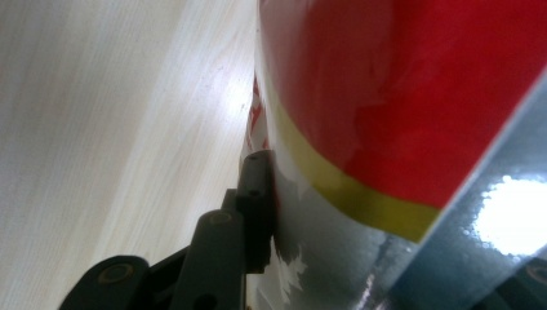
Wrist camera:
Operator: distance from camera to the surface at (23, 278) (centimetres)? Tell me briefly.
Robot: Looks like 17.5 cm.
Operator: distance from camera to the surface at (134, 220) (centimetres)? Tell me briefly.
Robot: Looks like 20.6 cm.
Operator: distance from camera to the surface at (141, 49) (centimetres)? Tell me briefly.
Robot: Looks like 16.5 cm.
